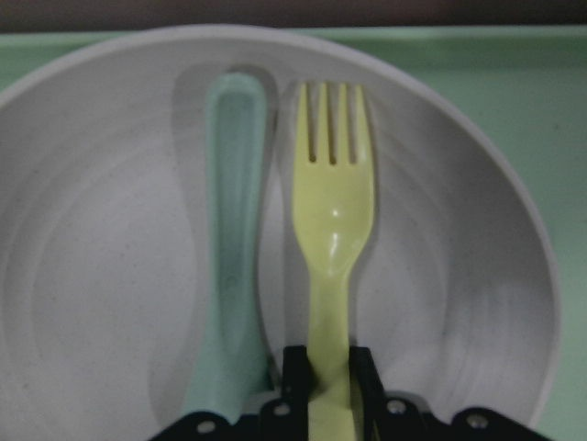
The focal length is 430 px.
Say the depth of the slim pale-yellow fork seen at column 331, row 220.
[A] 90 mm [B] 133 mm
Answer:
B
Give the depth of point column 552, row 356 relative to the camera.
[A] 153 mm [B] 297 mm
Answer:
A
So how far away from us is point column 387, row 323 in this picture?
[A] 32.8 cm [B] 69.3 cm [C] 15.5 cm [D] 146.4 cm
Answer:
C
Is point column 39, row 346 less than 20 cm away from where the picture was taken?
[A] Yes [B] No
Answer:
A
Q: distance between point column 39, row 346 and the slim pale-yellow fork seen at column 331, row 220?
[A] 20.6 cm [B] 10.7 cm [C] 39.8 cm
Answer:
B
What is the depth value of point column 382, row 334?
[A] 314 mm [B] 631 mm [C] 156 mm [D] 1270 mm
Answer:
C
